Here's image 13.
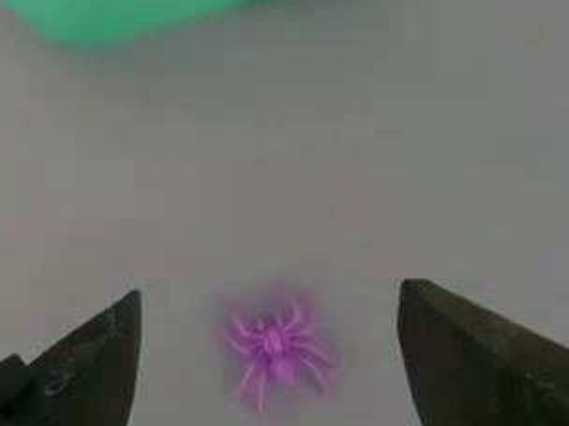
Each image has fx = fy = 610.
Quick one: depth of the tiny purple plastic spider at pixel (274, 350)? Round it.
0.16 metres

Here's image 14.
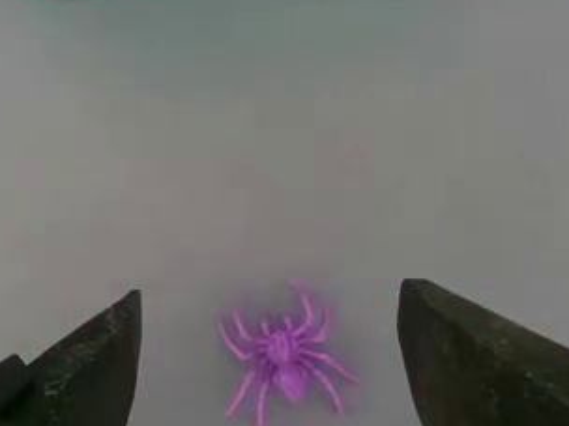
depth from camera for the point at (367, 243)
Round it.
0.15 metres

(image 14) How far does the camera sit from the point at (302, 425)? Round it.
0.14 metres

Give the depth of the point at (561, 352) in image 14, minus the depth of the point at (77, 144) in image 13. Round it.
-0.08 metres

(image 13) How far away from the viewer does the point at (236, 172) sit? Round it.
0.17 metres

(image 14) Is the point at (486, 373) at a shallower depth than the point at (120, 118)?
yes

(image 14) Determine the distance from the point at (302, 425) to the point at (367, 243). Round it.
0.04 metres

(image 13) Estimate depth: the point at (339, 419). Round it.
0.17 metres

